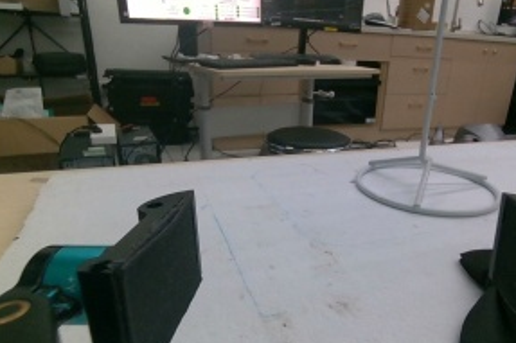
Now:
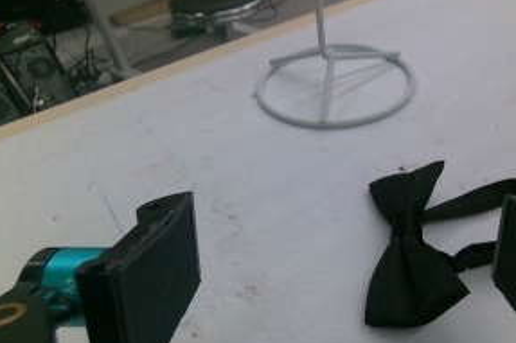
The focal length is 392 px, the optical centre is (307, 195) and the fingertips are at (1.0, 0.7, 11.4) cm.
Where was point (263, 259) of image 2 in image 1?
[355, 286]
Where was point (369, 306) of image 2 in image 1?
[463, 341]
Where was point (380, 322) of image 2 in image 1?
out of view
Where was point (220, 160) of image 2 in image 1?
[319, 214]
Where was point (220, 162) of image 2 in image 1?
[319, 216]
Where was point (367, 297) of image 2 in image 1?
[461, 334]
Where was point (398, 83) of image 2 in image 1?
[485, 197]
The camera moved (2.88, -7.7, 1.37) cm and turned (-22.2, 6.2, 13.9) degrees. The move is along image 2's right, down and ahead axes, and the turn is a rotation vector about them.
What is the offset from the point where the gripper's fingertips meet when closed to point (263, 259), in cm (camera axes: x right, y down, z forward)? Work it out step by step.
Same point in image 1: (355, 286)
Lens distortion: small
With the camera's turn undone = (355, 286) rotated by (22.2, -6.2, -13.9) degrees = (314, 124)
Disparity in y = 124 - 259 = -135 px
Pixels from centre = 124 - 195 = -71 px
Depth = (focal length * move down - pixels from centre * move ahead) / disparity = (392 * (-7.7) - (-71) * 1.37) / (-135) = (-3018.4 - (-97.27)) / (-135) = -2921.13 / (-135) = 21.6 cm
Right of the camera = (x - centre x) * depth / focal length = (263 - 307) * 21.6 / 392 = -2.4 cm
Down from the camera = (y - centre y) * depth / focal length = (259 - 195) * 21.6 / 392 = 3.5 cm
Offset = (right, down, depth) - fingertips = (-2.4, 3.5, 21.6) - (1.0, 0.7, 11.4) = (-3.4, 2.8, 10.2) cm
Between the fingers? no
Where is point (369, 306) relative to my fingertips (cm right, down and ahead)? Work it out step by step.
Same point in image 1: (463, 341)
Lens distortion: small
With the camera's turn undone = (463, 341) rotated by (22.2, -6.2, -13.9) degrees = (420, 149)
Disparity in y = 149 - 306 = -157 px
Pixels from centre = 149 - 195 = -46 px
Depth = (focal length * move down - pixels from centre * move ahead) / disparity = (392 * (-7.7) - (-46) * 1.37) / (-157) = (-3018.4 - (-63.02)) / (-157) = -2955.38 / (-157) = 18.8 cm
Right of the camera = (x - centre x) * depth / focal length = (369 - 307) * 18.8 / 392 = 3.0 cm
Down from the camera = (y - centre y) * depth / focal length = (306 - 195) * 18.8 / 392 = 5.3 cm
Offset = (right, down, depth) - fingertips = (3.0, 5.3, 18.8) - (1.0, 0.7, 11.4) = (2.0, 4.6, 7.4) cm
Between the fingers? no
